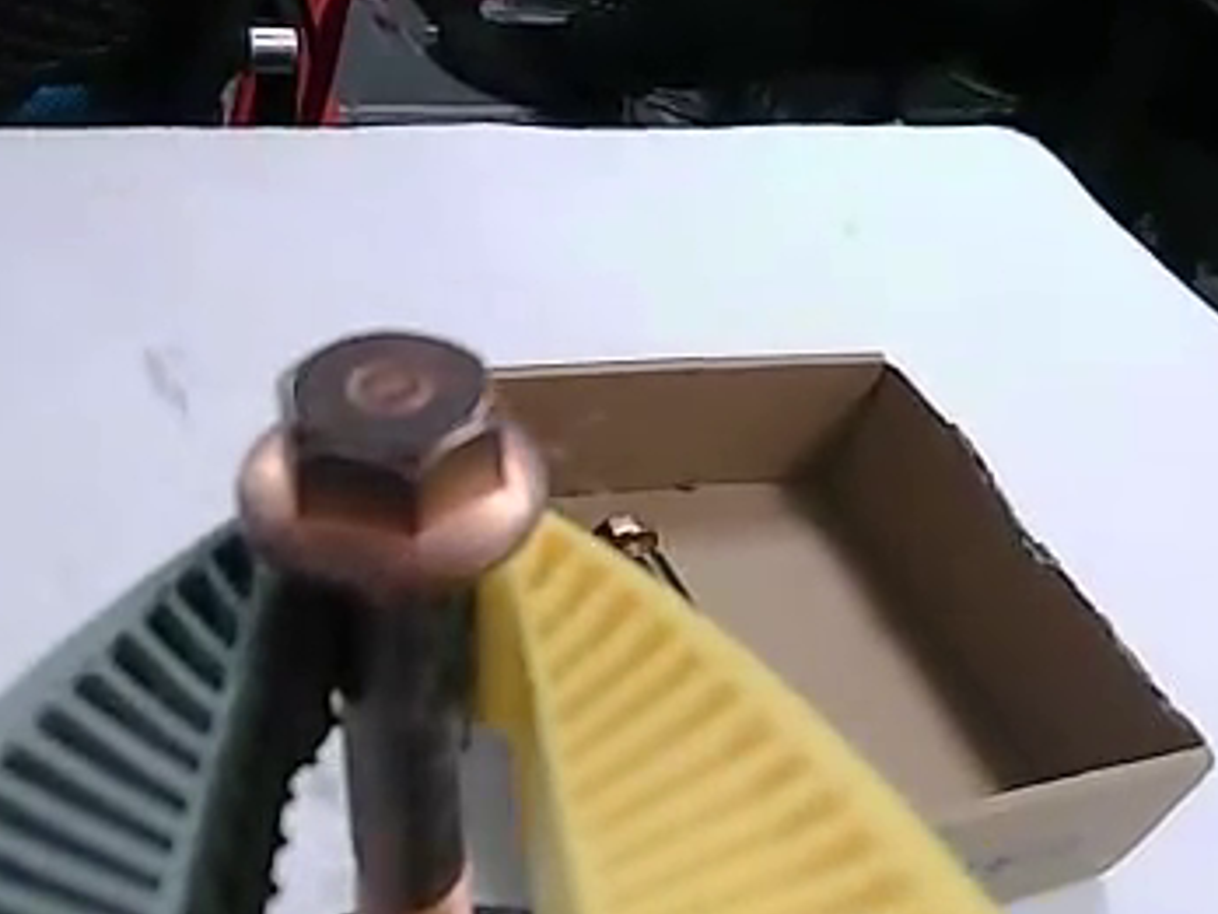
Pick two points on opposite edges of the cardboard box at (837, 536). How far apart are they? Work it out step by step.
True size ≈ 16.9 cm
Opposite edges: (649, 368), (1156, 821)
Size in the image = √((1156 − 649)² + (821 − 368)²) = 680 px
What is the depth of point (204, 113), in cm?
84.5
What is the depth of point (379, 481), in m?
0.107
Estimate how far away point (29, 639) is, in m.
0.361
